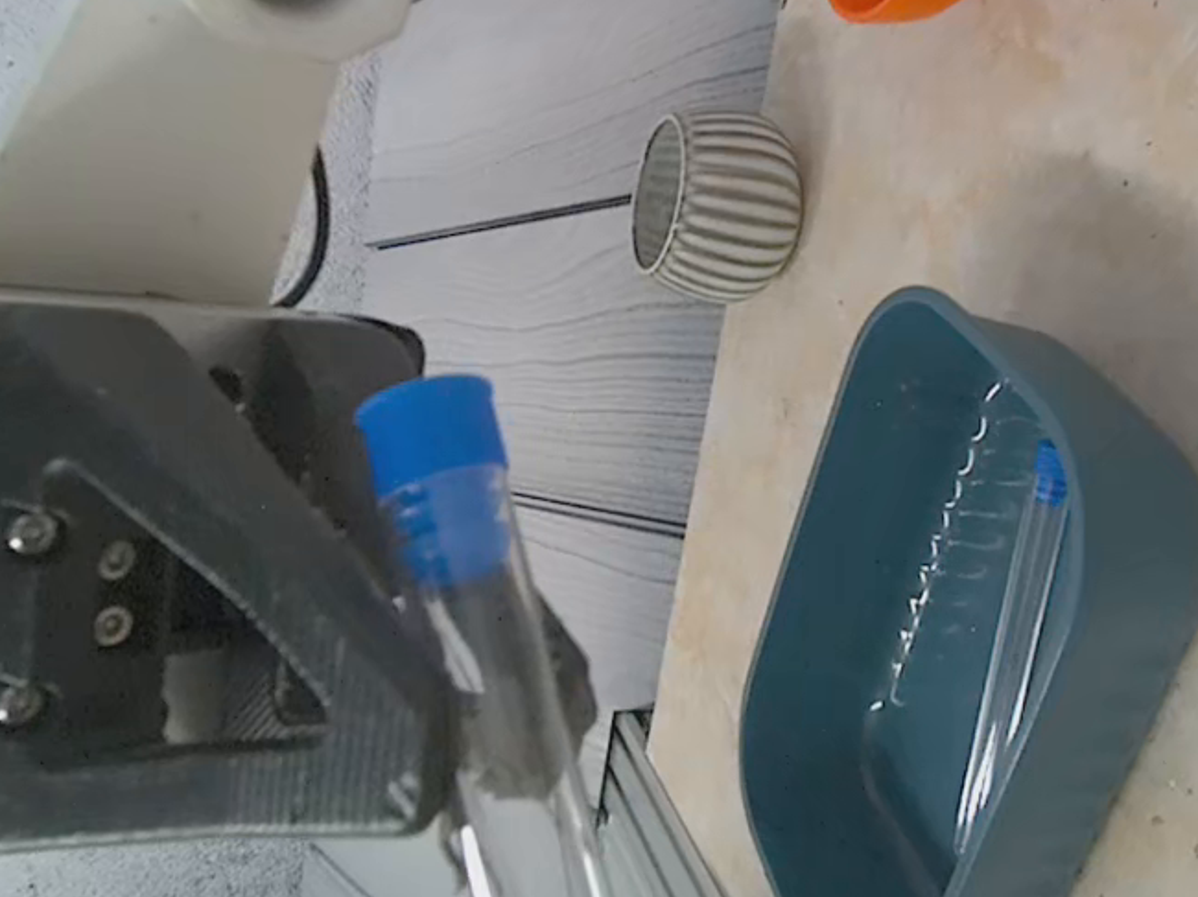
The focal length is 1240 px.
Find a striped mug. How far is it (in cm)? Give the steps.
Pixel: (716, 174)
Opposite edges: (635, 194), (801, 218)
Size in pixels = sqrt((801 - 635)^2 + (218 - 194)^2) = 168 px
Physical size ≈ 9.1 cm
Depth = focal length * physical size / size in pixels = 1240 * 9.1 / 168 = 67.2 cm
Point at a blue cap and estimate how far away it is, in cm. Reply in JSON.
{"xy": [434, 426], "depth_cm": 13.8}
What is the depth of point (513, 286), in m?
0.727
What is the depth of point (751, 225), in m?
0.645
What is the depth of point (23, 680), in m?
0.148
